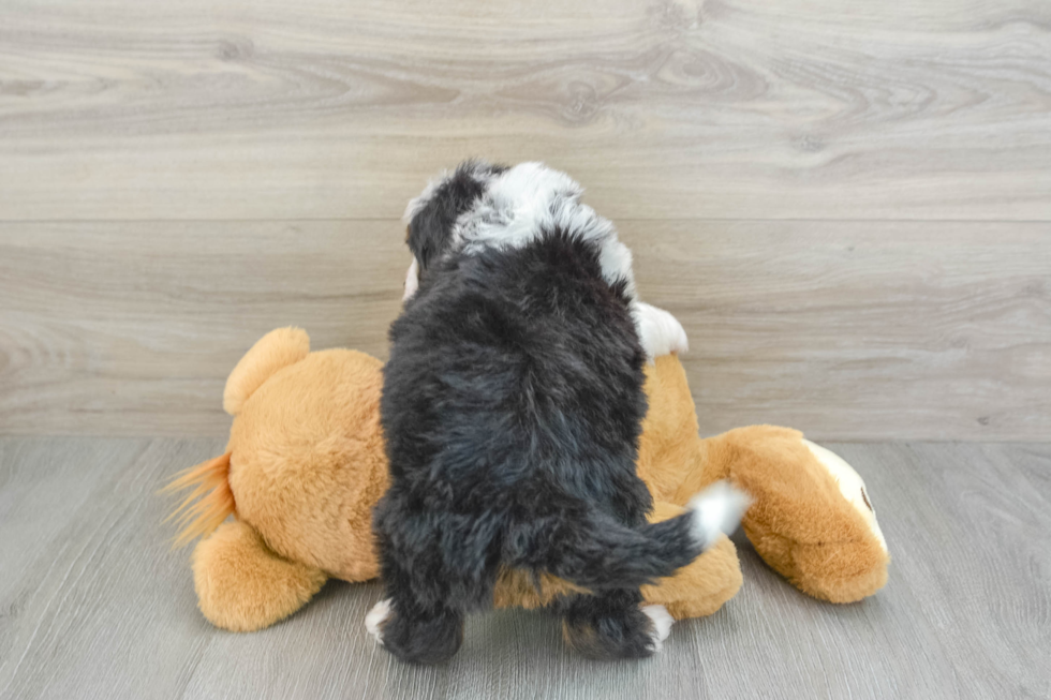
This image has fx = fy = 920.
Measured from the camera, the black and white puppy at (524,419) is 52.8 cm away.
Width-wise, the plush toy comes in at 19.6 cm.
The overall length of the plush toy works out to 51.2 cm.
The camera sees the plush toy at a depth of 65.7 cm.
